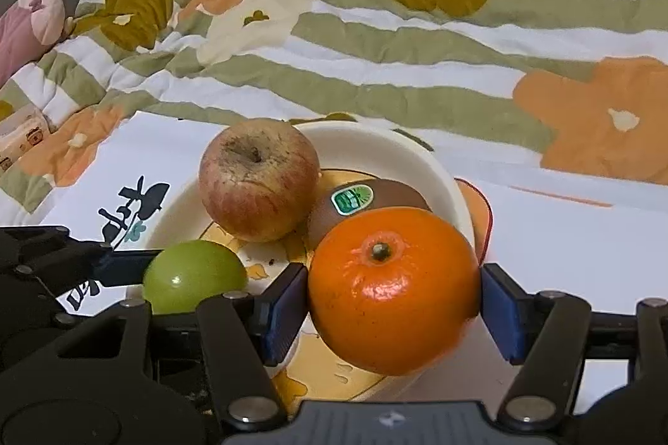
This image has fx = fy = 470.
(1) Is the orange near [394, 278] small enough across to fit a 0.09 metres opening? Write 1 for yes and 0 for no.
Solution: 1
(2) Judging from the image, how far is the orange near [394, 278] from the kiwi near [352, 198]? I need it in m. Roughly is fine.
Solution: roughly 0.12 metres
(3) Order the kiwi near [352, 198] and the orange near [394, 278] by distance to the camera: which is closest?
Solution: the orange
